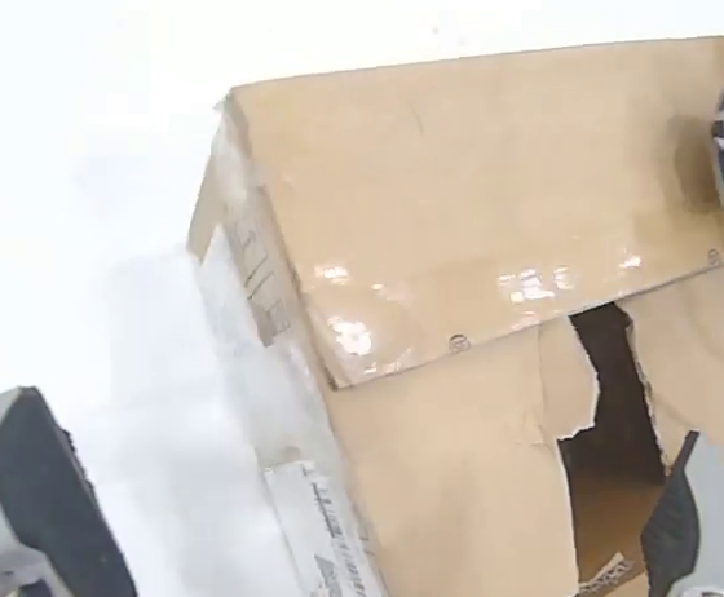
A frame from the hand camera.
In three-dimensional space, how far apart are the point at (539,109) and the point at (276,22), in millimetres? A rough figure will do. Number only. 229
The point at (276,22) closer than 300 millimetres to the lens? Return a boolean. False
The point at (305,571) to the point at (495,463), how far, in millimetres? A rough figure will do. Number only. 162
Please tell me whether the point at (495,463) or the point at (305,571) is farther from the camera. point at (305,571)
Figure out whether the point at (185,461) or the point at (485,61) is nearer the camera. point at (485,61)
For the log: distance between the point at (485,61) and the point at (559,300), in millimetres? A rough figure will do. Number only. 109
